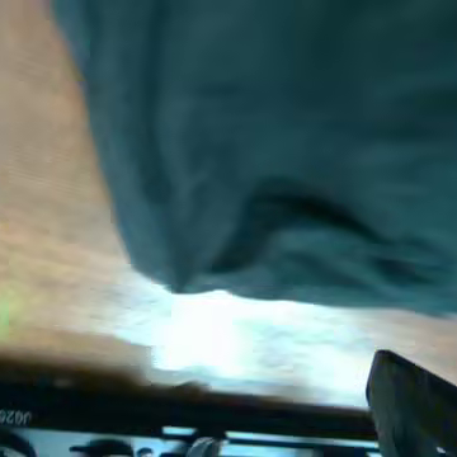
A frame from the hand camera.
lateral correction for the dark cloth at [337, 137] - Right
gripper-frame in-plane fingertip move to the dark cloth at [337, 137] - Right by 7.8 centimetres, up by 2.6 centimetres
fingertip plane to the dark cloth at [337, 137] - 12.3 centimetres
